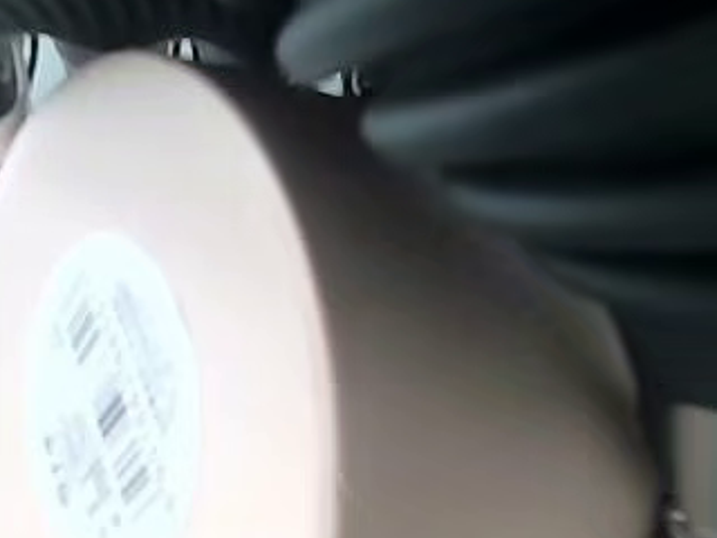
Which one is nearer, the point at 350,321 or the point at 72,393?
the point at 350,321

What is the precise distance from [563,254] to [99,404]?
0.182ft

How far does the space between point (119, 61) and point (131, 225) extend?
0.021 meters

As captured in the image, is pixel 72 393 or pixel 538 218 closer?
pixel 538 218

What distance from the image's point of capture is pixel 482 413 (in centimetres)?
7.3

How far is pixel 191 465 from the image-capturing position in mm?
70

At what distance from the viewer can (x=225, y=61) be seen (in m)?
0.081

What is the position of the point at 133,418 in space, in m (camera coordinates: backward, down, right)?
(-0.078, 0.017, -0.026)

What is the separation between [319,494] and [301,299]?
0.018 m

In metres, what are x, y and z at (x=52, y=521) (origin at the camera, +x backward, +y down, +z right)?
(-0.088, 0.035, -0.042)

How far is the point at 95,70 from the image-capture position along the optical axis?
0.090 m

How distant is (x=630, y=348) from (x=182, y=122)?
0.053m

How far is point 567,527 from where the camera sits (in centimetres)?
8.1

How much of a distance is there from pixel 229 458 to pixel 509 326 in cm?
3.4

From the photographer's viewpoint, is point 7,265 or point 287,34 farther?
point 7,265

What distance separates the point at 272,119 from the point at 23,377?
0.182ft

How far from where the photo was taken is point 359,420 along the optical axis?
0.063m

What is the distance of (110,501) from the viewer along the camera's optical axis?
0.079 meters

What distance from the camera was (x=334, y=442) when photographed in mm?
61

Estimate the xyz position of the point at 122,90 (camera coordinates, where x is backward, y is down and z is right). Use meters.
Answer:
(-0.084, -0.021, -0.028)

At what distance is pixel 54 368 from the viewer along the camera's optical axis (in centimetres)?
9.0
